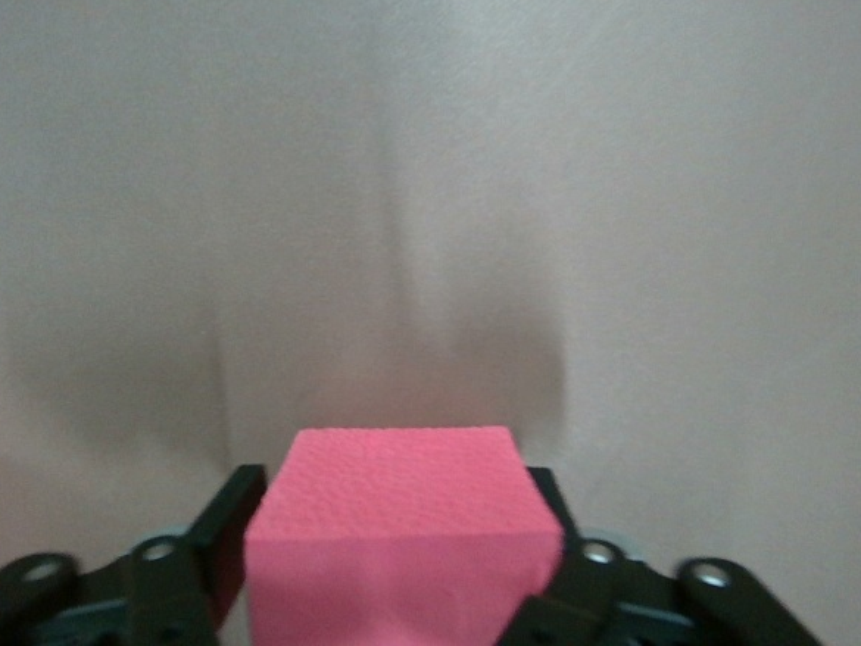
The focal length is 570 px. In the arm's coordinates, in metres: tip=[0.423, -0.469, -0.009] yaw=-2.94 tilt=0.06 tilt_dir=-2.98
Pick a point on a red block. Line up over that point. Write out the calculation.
Red block: pixel (404, 530)
Spot straight below the gripper: (394, 512)
Gap right in the image ≈ 0.002 m
Gap up in the image ≈ 0.025 m (measured parallel to the ground, though from here the point appears below the landing spot)
Image right, in the arm's axes = (cos(yaw), sin(yaw)) = (cos(-2.94), sin(-2.94)) = (-0.980, -0.200)
Image up, in the arm's axes = (-sin(yaw), cos(yaw)) = (0.200, -0.980)
Move = gap right × image right + gap up × image up = 0.002 × (-0.980, -0.200) + 0.025 × (0.200, -0.980) = (0.003, -0.025) m
New position = tip + move = (0.423, -0.469) + (0.003, -0.025) = (0.426, -0.494) m
Distance to move = √(0.003² + (-0.025)²) = 0.025 m
Lined up to begin with (within 0.02 m)? 0.025 ≥ 0.02, so no
